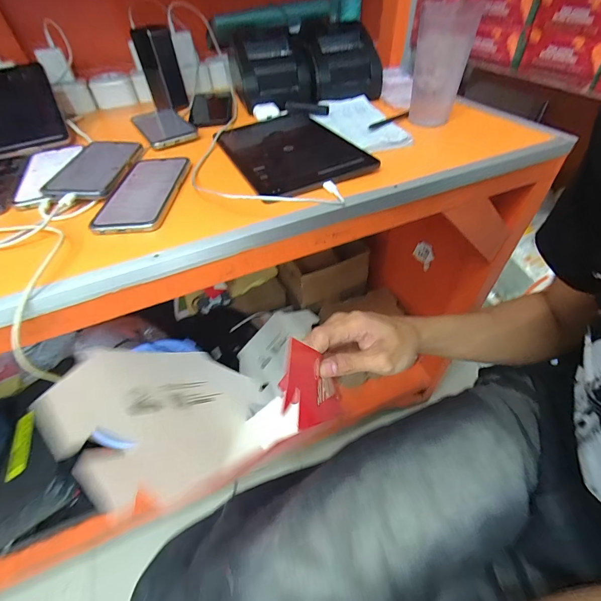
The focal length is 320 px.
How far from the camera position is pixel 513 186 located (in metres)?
0.48

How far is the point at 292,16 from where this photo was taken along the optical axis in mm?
706

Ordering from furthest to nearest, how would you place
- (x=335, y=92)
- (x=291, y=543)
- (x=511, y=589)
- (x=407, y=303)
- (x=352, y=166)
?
(x=407, y=303) > (x=335, y=92) > (x=352, y=166) > (x=511, y=589) > (x=291, y=543)

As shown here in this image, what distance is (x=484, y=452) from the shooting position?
30.1 cm

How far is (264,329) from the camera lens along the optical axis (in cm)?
94.0

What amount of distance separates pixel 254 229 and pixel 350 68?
0.48 meters

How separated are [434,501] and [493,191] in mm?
414

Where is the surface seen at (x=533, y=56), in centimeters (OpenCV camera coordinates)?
(53.7, -56.2, 74.4)

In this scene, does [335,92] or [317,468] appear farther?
[335,92]

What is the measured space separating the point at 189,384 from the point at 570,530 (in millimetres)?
406

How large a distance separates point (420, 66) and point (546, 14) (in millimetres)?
475

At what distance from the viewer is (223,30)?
700 mm

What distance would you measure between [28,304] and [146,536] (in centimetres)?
72.9

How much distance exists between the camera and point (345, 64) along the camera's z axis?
2.037 feet

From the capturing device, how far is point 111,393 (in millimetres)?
299

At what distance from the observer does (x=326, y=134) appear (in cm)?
49.3

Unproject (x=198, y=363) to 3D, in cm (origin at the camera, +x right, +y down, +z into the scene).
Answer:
(-14.1, 8.7, 44.6)

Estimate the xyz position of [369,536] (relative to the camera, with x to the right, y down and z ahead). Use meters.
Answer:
(0.050, 0.170, 0.233)

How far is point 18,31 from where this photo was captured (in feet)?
2.08

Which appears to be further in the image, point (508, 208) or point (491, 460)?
point (508, 208)

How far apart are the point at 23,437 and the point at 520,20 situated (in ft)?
4.95

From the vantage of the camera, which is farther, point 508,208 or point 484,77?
point 484,77

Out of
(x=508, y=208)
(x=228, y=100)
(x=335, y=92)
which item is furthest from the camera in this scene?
(x=228, y=100)
